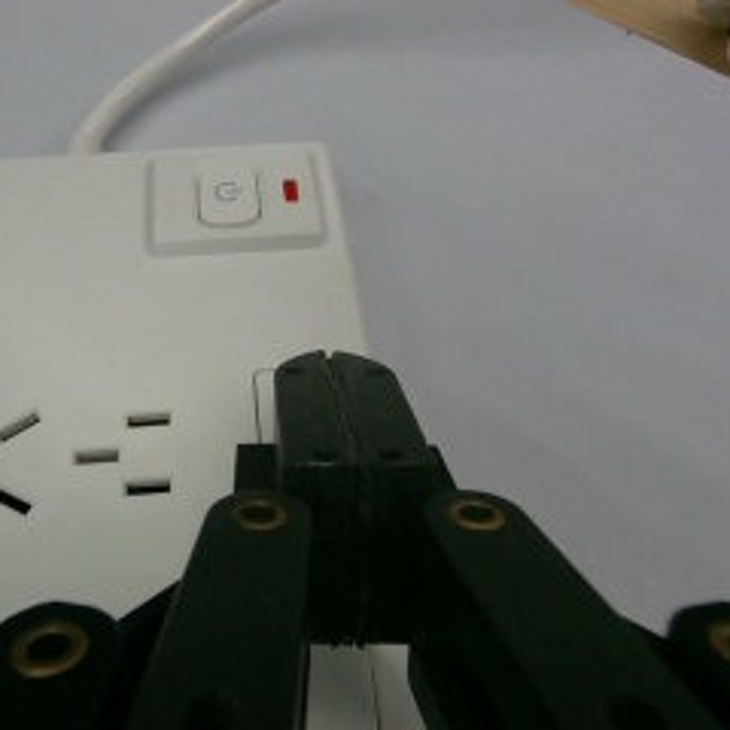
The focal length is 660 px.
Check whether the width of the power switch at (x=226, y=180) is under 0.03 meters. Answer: Yes.
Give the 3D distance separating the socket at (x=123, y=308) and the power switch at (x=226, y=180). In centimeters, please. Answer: It's about 4 centimeters.
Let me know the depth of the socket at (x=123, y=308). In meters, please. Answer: About 0.13 meters.
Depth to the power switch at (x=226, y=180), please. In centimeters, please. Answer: 14 centimeters, roughly.
